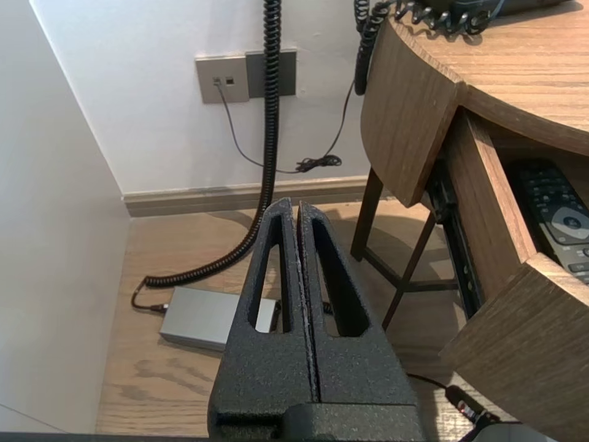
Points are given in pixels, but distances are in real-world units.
The estimated distance from pixel column 87, row 213 to pixel column 140, row 285 is 190 mm.
The estimated distance from pixel column 300, row 194 to pixel column 523, row 20 is 597 mm.
The estimated distance from pixel column 104, row 34 to pixel column 183, row 229 is 427 mm.
In camera coordinates, pixel column 183, row 229 has a depth of 879 mm.
In camera coordinates, pixel column 410, row 31 has a depth of 349 mm.
The range from the camera to pixel column 87, row 213 is 664 mm.
Pixel column 523, row 20 lies at roughly 372 mm from the camera.
Relative to the camera, pixel column 140, row 285 sits at a depth of 779 mm.
